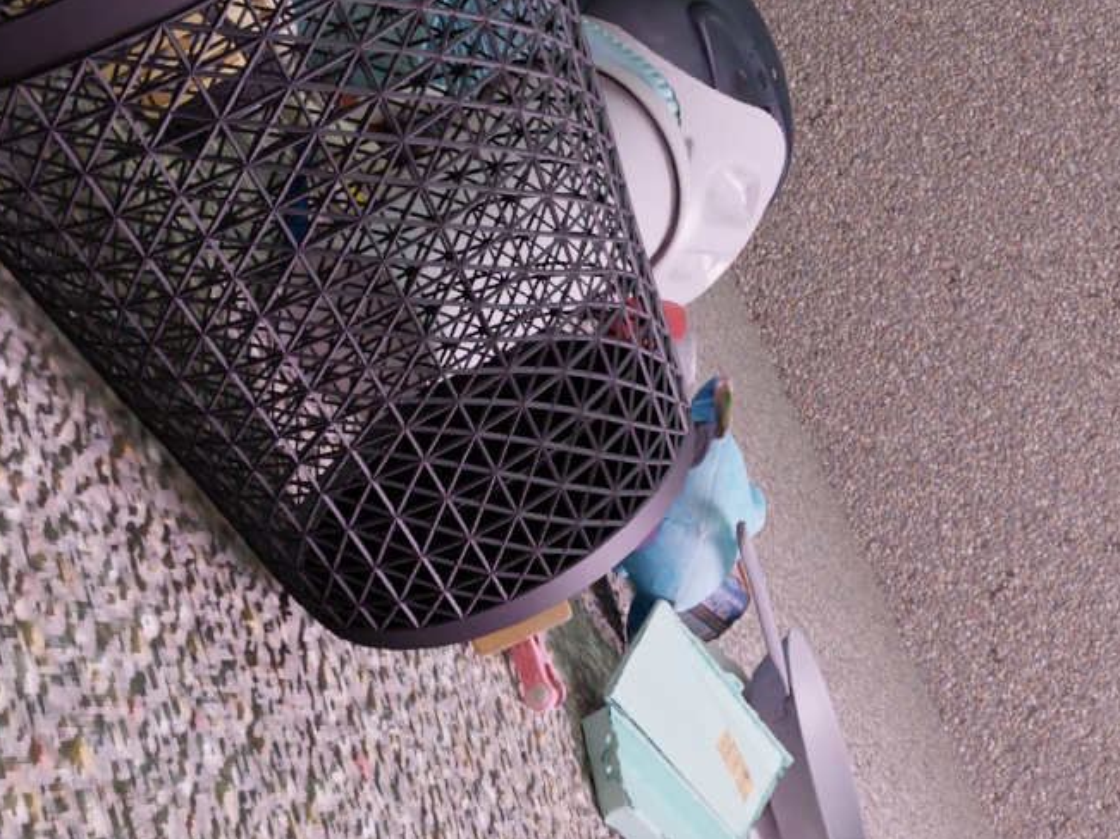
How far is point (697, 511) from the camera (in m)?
0.975
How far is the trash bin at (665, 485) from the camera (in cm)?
88.7
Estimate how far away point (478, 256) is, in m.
0.691
